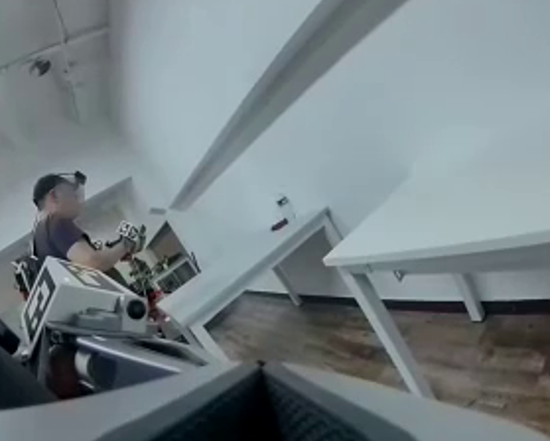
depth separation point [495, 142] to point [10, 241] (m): 1.8
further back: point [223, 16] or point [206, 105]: point [206, 105]
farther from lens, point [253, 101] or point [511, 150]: point [253, 101]
